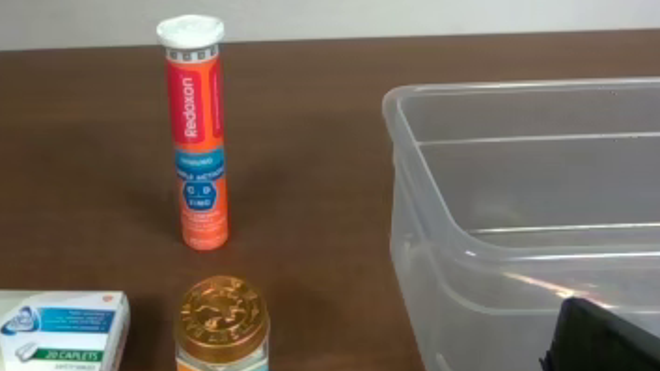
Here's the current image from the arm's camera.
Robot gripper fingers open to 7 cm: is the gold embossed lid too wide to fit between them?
no
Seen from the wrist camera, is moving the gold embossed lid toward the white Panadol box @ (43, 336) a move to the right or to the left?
left
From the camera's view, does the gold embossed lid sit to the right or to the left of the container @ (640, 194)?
left
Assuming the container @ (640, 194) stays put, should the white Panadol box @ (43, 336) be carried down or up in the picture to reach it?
up
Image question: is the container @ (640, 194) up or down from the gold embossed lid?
up
